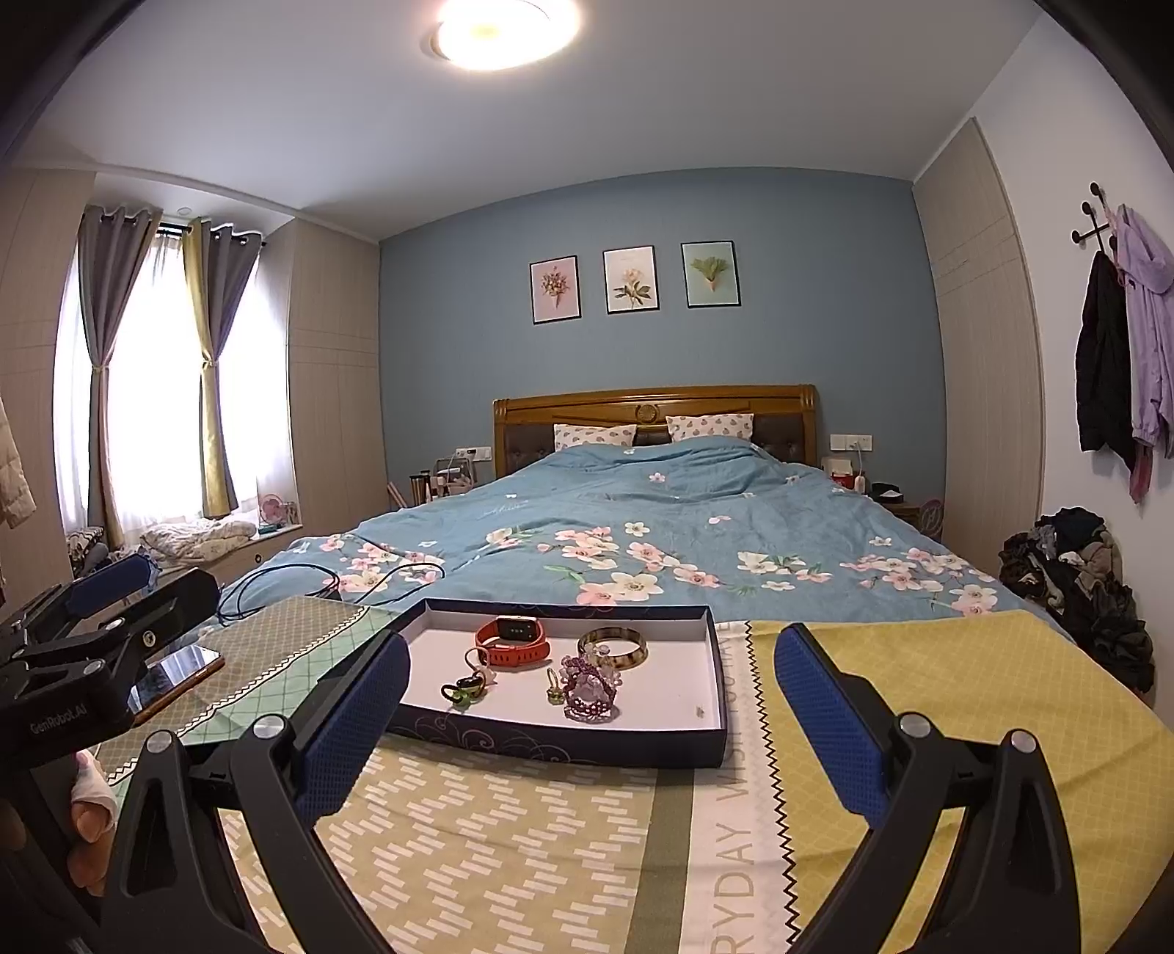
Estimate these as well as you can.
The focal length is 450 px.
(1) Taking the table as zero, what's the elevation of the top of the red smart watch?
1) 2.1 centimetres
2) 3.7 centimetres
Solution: 1)
